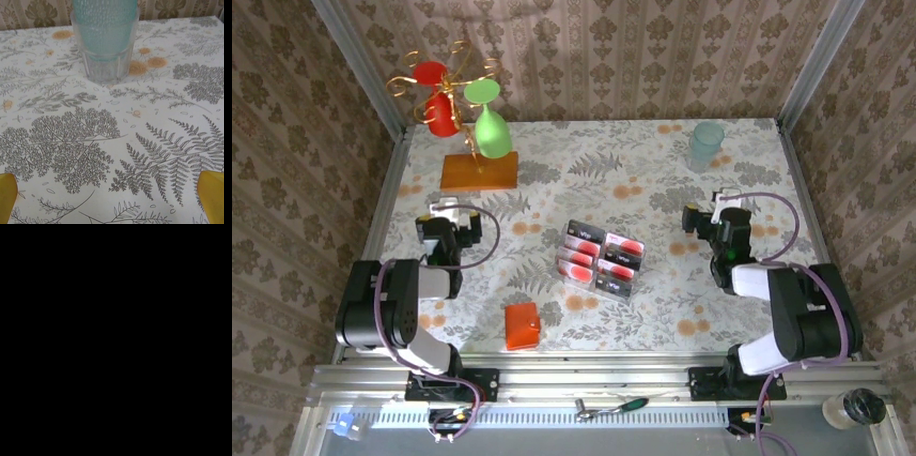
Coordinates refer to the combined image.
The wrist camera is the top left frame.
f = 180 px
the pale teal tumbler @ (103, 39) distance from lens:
20.7 cm
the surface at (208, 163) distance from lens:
18.7 cm
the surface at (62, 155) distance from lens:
19.3 cm
